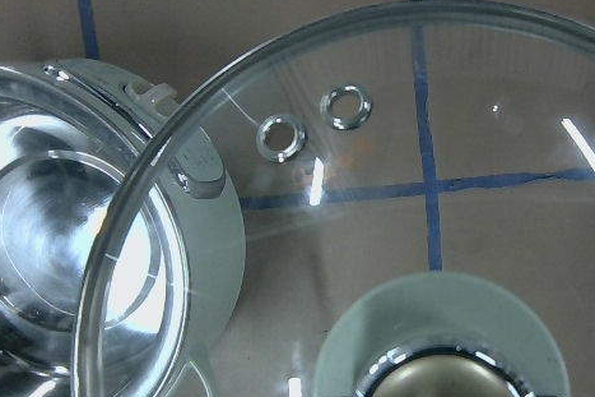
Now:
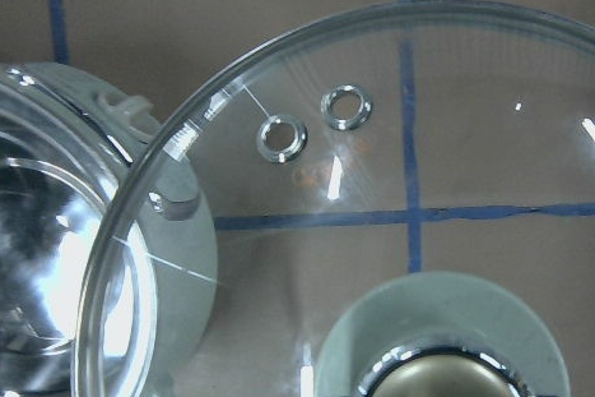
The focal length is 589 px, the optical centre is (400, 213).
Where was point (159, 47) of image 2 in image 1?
[182, 40]
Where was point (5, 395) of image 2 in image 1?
[56, 370]
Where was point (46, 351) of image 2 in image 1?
hidden
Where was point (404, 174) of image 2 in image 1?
[419, 149]
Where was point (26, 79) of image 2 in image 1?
[61, 74]
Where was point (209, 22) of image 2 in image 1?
[227, 12]
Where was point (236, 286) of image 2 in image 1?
[264, 262]
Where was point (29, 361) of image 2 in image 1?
hidden
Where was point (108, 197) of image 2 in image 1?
hidden
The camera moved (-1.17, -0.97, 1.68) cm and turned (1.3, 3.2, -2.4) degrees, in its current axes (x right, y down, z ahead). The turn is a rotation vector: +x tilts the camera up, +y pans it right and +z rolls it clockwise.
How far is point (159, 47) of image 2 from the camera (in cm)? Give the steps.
Match in image 1: (182, 40)
Lens distortion: small
With the camera's turn undone = (182, 40) rotated by (-1.3, -3.2, 2.4) degrees = (153, 41)
Parallax in x = 153 - 159 = -6 px, too small to triangulate
Estimated depth ~ 41.2 cm
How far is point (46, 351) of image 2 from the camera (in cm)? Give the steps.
Match in image 1: hidden, so can't triangulate
Estimated depth ~ 39.3 cm
